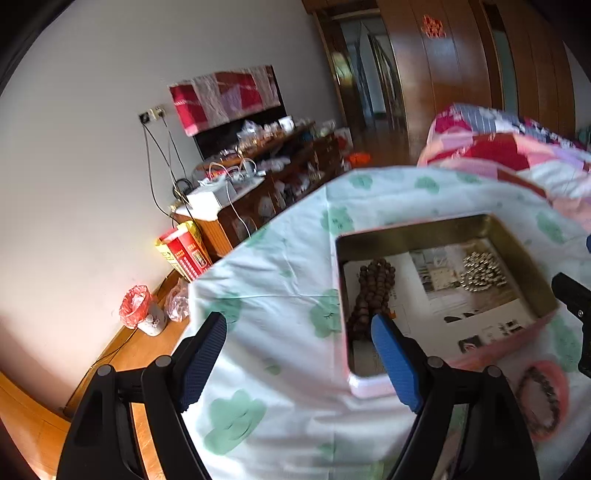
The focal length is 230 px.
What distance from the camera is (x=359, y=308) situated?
174 mm

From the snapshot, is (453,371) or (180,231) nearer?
(453,371)

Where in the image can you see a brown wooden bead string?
[373, 292]

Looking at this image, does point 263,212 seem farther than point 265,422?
Yes

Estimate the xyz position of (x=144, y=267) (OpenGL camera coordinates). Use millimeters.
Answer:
(-926, -77, -1152)

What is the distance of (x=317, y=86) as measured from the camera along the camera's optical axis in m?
2.107

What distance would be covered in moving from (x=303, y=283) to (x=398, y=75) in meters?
3.172

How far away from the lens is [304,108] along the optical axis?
200.3 cm

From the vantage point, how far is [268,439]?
0.124m

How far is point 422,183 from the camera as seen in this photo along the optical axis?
34.5 cm

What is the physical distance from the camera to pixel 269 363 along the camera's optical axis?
179mm

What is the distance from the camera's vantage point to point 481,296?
170 mm

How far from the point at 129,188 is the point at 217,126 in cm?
65.5

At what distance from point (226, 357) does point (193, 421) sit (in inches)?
2.80

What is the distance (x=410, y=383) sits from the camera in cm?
6.4

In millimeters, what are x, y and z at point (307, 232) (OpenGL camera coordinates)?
(14, 31, -318)

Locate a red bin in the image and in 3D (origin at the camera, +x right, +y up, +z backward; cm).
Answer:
(140, 310), at (-78.4, -28.1, -91.5)

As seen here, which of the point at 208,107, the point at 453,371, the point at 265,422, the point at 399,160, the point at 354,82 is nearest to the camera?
the point at 453,371

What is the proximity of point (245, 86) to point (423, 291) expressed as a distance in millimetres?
1674

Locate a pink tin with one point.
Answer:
(406, 229)

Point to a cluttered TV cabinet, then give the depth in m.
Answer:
(260, 188), 1.218 m
